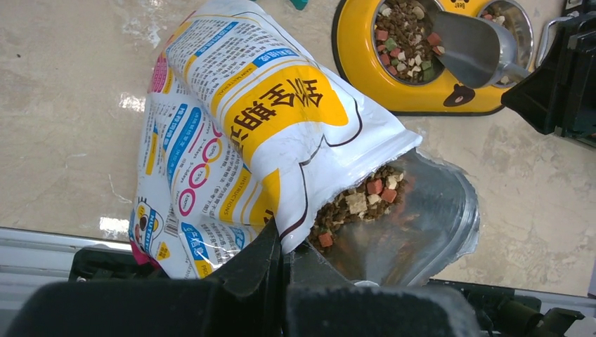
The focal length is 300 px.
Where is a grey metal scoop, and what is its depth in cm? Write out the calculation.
Position in the image: (478, 57)
Edges: (445, 52), (515, 40)
Size in the image = √((515 - 445)² + (52 - 40)²) = 71 px
Actual size ≈ 8.9 cm
Depth = focal length · actual size / size in the image = 300 · 8.9 / 71 = 37.6 cm
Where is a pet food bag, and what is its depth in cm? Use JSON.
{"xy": [266, 136], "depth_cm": 14.3}
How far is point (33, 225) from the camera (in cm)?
34.0
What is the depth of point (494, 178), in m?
0.557
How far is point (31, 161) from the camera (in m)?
0.336
